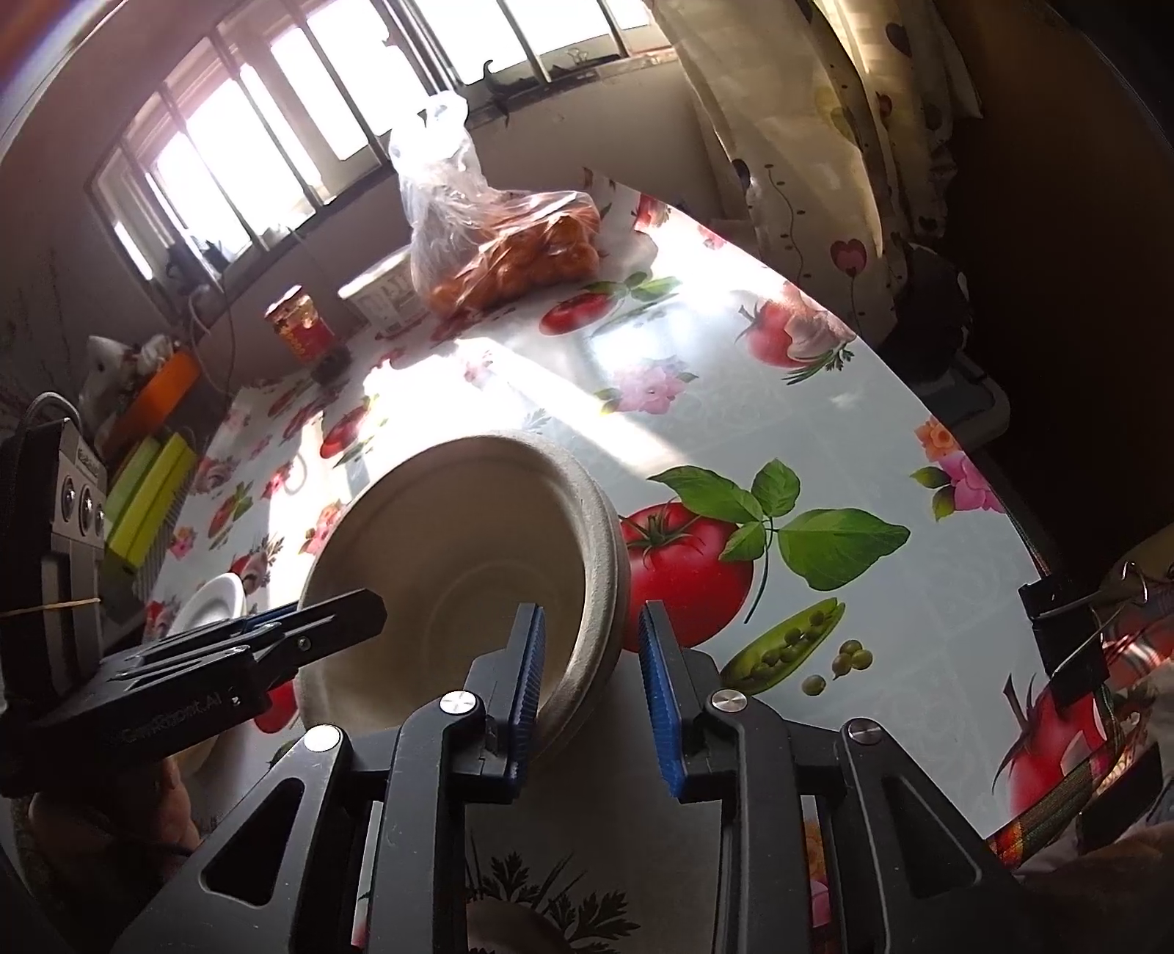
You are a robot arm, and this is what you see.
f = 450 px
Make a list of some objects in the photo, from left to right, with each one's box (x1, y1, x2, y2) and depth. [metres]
glass jar: [265, 285, 336, 365]; 0.462 m
white plastic container: [338, 247, 426, 333]; 0.475 m
clear plastic bag: [389, 92, 599, 318]; 0.412 m
orange fruit: [429, 278, 463, 316]; 0.439 m
orange fruit: [462, 270, 498, 311]; 0.420 m
orange fruit: [492, 229, 542, 268]; 0.383 m
orange fruit: [496, 263, 531, 302]; 0.408 m
orange fruit: [511, 222, 546, 257]; 0.381 m
orange fruit: [529, 253, 561, 286]; 0.397 m
orange fruit: [547, 214, 586, 250]; 0.372 m
orange fruit: [555, 241, 599, 281]; 0.379 m
orange fruit: [572, 203, 601, 235]; 0.392 m

